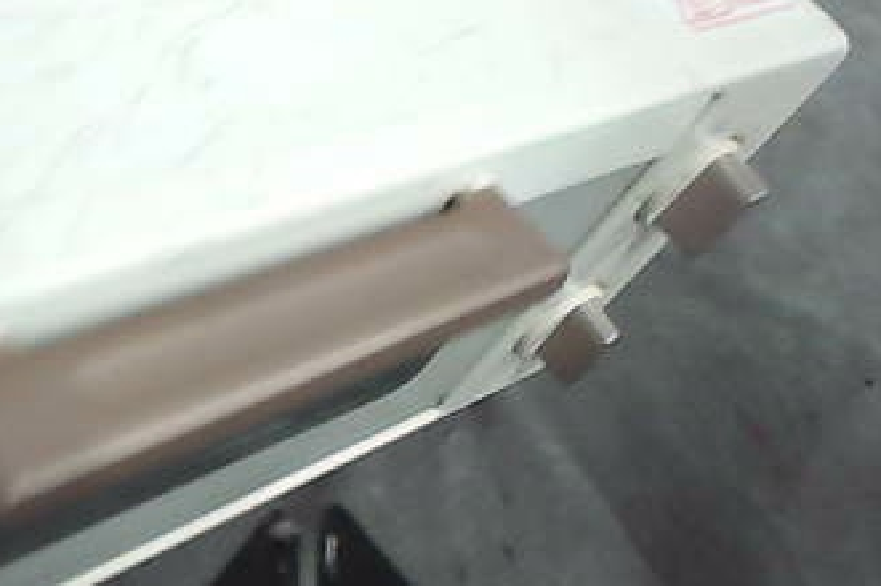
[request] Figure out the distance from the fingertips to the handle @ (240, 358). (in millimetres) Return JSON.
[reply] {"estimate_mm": 82}
